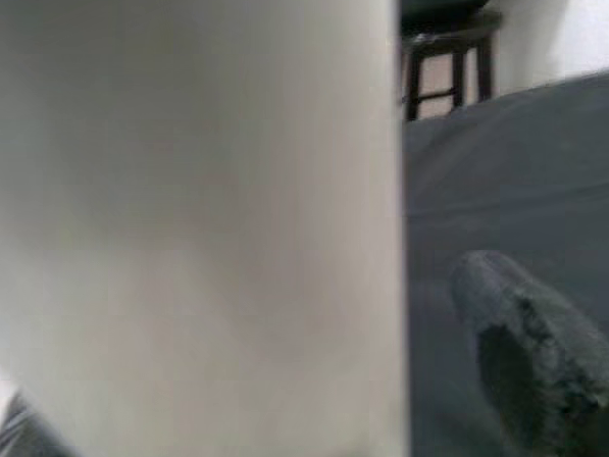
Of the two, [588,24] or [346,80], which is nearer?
[346,80]

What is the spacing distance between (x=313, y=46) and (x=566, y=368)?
2.22 inches

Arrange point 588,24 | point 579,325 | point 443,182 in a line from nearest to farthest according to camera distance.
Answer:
point 579,325 → point 443,182 → point 588,24

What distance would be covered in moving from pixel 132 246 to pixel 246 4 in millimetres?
26

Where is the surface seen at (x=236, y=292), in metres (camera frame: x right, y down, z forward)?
(-0.008, 0.008, 0.049)

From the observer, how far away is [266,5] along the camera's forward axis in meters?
0.037

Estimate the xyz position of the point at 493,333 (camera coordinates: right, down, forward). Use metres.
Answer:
(0.033, 0.018, 0.072)

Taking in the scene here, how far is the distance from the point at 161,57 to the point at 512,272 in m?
0.069

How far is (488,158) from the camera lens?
0.334 metres

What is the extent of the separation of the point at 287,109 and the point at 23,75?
2.2cm

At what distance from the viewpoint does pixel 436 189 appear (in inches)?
12.25

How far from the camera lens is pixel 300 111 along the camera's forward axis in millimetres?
41

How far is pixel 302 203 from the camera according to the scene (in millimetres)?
45

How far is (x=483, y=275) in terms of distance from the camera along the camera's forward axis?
0.255 feet

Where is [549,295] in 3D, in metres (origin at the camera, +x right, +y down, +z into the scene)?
(0.041, 0.011, 0.070)

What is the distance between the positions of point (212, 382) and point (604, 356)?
5.5cm

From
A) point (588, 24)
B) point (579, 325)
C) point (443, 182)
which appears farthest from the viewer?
point (588, 24)

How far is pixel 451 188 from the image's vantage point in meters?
0.309

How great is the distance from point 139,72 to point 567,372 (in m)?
0.067

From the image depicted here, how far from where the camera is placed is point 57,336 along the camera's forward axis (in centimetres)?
4.7

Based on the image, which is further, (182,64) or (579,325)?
(579,325)

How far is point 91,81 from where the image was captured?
0.035 m

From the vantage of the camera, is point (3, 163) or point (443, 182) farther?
point (443, 182)
